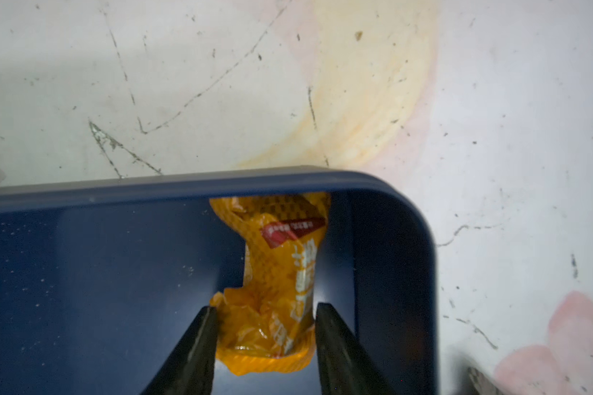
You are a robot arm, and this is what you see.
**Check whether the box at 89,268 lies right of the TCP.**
No.

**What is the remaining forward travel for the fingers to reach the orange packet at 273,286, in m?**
0.009 meters.

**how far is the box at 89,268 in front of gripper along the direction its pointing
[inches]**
0.9 inches.

